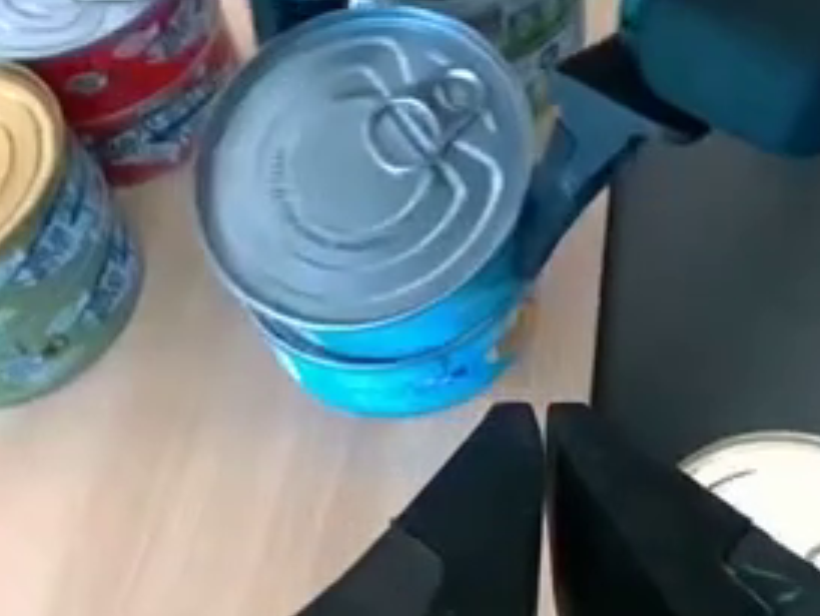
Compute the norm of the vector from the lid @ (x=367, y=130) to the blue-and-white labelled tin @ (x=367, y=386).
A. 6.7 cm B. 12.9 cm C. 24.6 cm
A
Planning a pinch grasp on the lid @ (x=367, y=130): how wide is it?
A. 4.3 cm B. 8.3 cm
B
